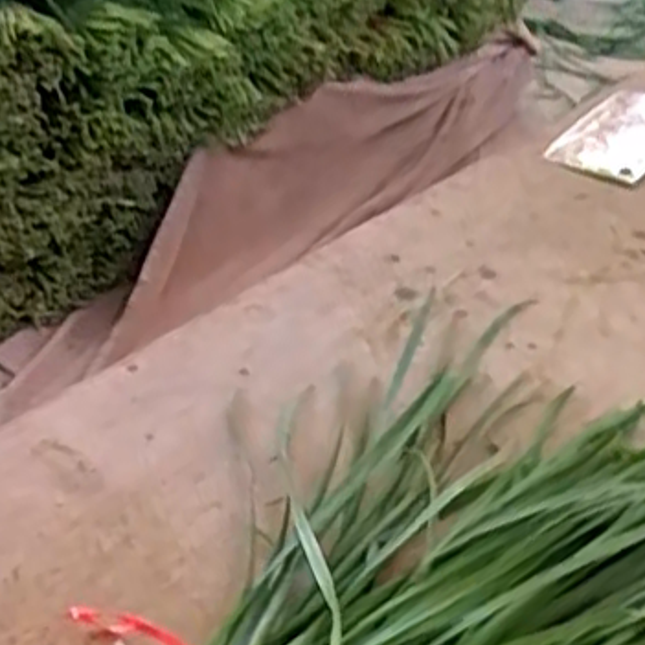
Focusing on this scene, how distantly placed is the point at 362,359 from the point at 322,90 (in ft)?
2.814

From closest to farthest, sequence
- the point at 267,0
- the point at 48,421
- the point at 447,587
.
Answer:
1. the point at 447,587
2. the point at 48,421
3. the point at 267,0

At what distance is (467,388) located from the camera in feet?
2.096

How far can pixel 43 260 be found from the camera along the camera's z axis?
128.3 centimetres

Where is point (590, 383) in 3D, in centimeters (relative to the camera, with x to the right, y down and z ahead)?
(16.2, 3.7, 65.6)

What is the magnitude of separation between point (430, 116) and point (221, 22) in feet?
1.440

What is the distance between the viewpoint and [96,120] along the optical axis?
3.959 ft

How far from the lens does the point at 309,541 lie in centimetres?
51.4

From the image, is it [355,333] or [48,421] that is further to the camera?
[355,333]

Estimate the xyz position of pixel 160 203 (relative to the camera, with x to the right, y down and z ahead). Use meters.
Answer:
(-0.206, -0.152, 1.372)

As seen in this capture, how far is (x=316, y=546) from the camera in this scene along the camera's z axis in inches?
20.22

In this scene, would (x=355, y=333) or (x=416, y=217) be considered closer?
(x=355, y=333)

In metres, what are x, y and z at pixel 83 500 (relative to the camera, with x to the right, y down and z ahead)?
(-0.122, 0.091, 0.552)

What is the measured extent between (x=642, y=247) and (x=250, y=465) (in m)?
0.366

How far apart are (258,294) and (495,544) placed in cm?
26.9

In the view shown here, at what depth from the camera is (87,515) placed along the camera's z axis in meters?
0.545

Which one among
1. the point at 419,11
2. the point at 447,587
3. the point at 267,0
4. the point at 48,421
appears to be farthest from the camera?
the point at 419,11

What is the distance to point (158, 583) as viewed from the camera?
0.516 m

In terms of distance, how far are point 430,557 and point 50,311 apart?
919 mm

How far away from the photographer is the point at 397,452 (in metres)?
0.573

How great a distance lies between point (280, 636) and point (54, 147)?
0.848 metres

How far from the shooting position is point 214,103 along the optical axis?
4.249ft

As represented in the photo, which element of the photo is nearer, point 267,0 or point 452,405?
point 452,405
